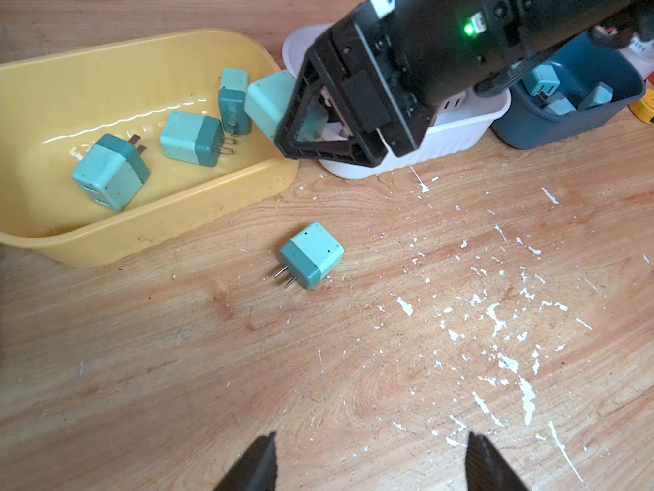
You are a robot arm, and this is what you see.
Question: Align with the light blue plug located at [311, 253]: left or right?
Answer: left

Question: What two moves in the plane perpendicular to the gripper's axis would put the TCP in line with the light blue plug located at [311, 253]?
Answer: left by 4.9 centimeters, then down by 3.4 centimeters

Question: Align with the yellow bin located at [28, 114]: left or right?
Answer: left

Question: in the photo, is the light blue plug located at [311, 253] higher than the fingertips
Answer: yes

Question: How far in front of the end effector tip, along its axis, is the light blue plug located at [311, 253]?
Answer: about 20.0 centimeters

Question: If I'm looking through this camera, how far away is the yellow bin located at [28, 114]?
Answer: about 27.7 centimeters

